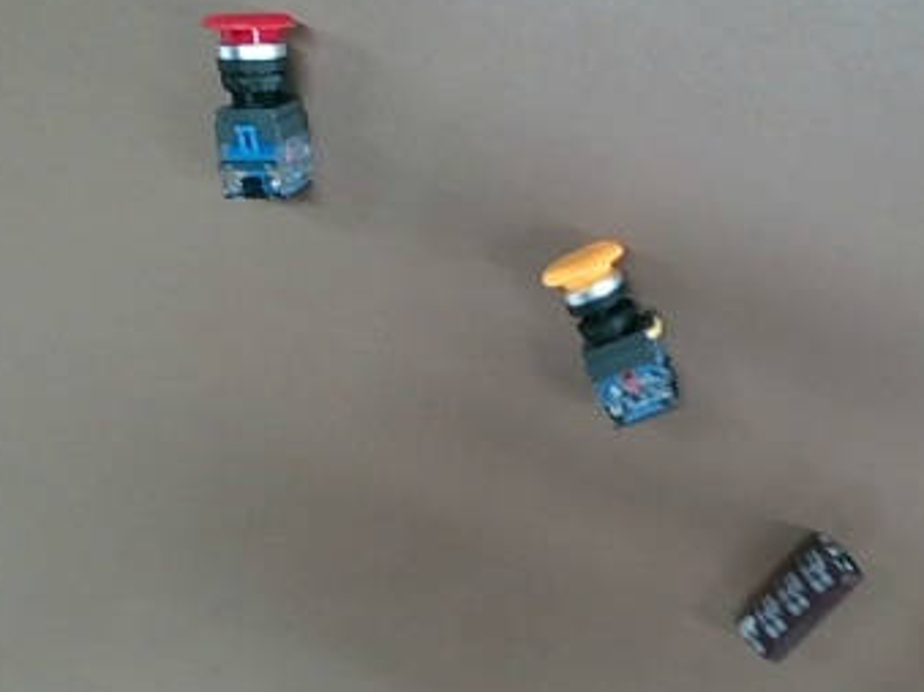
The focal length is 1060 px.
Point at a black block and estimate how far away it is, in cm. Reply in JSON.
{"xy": [797, 598], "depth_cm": 50.9}
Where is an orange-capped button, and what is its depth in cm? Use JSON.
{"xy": [614, 336], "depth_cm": 47.9}
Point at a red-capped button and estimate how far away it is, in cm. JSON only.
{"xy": [254, 110], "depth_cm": 45.1}
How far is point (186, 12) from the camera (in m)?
0.476
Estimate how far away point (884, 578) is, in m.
0.530
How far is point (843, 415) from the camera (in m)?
0.507
